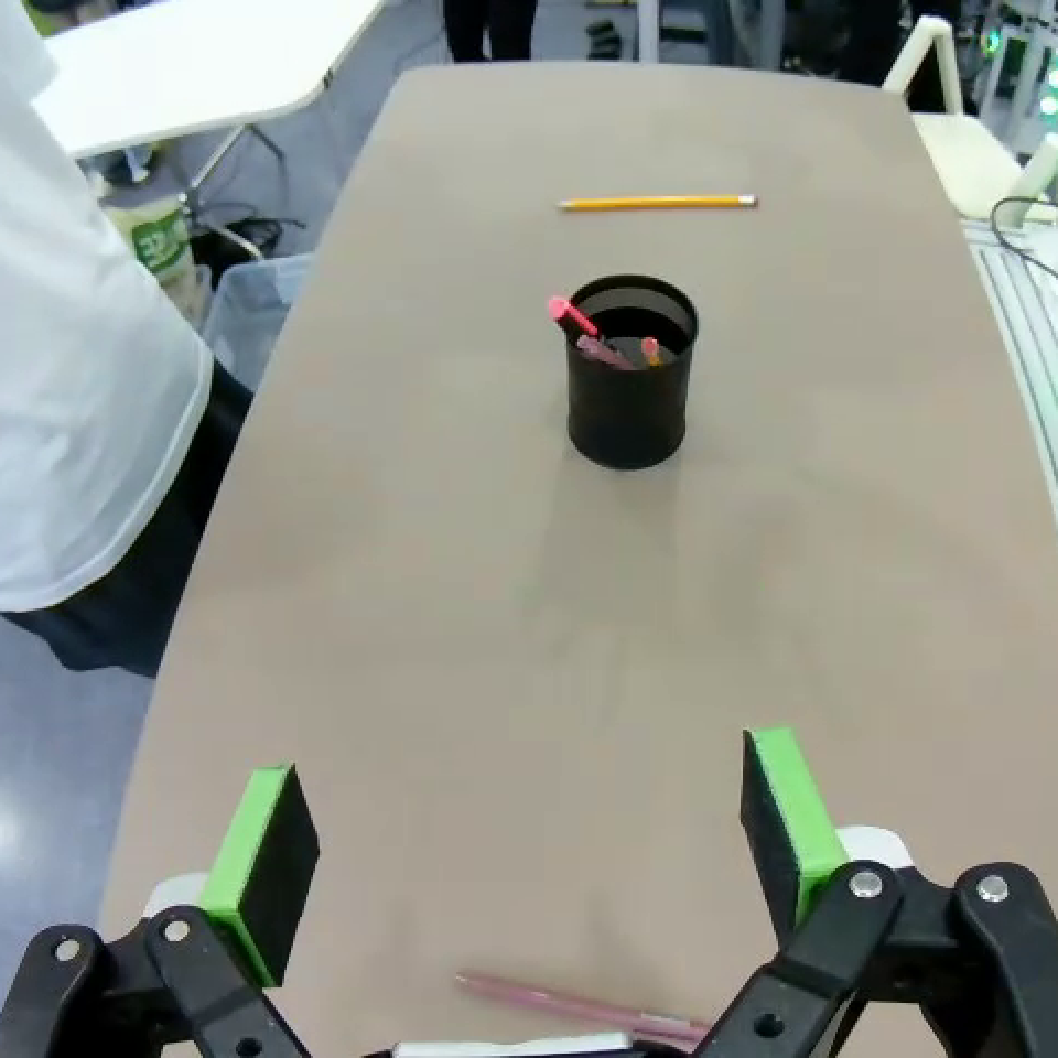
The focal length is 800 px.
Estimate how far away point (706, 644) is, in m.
0.463
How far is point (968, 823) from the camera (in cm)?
38.9
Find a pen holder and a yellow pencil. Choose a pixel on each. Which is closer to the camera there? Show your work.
Pen holder: at (624, 413), depth ~ 48.2 cm
Yellow pencil: at (644, 199), depth ~ 66.7 cm
Compare the depths: 48.2 < 66.7
Closer to the camera: pen holder
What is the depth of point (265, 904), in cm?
11.4
